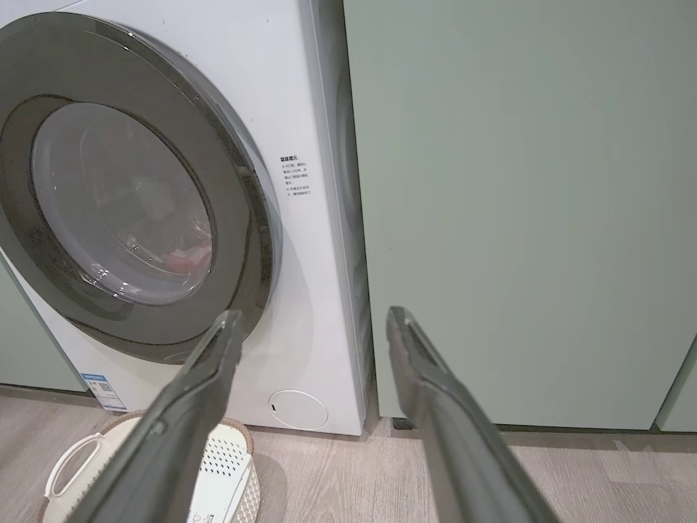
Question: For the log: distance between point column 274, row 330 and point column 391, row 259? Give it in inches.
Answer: They're about 8.5 inches apart.

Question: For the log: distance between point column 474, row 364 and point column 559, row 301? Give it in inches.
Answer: They're about 5.7 inches apart.

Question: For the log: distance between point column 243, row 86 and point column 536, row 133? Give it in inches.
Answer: They're about 12.1 inches apart.

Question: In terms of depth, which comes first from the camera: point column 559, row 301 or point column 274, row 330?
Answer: That would be point column 559, row 301.

